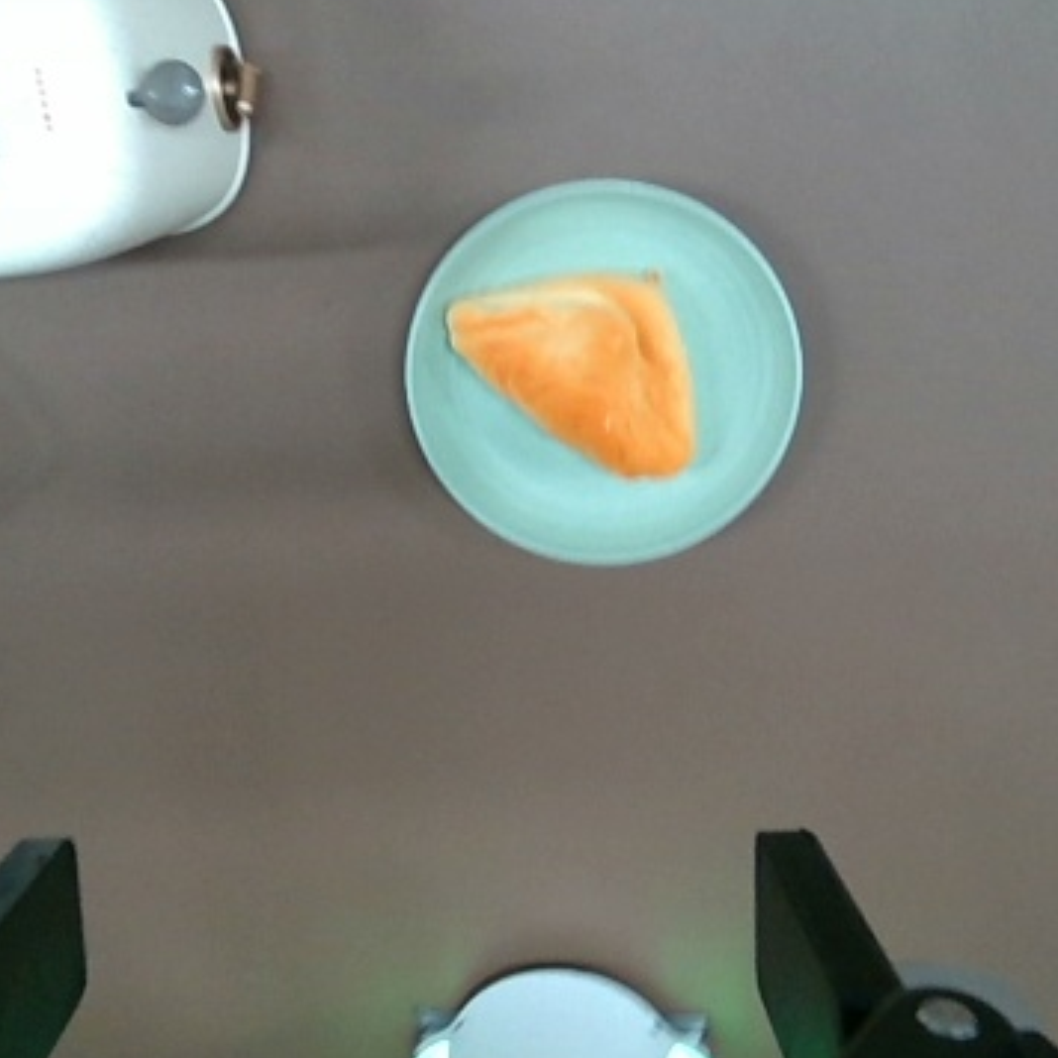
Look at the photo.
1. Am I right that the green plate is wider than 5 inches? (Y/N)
Y
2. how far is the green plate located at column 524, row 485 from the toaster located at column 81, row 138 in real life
11.5 inches
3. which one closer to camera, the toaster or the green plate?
the toaster
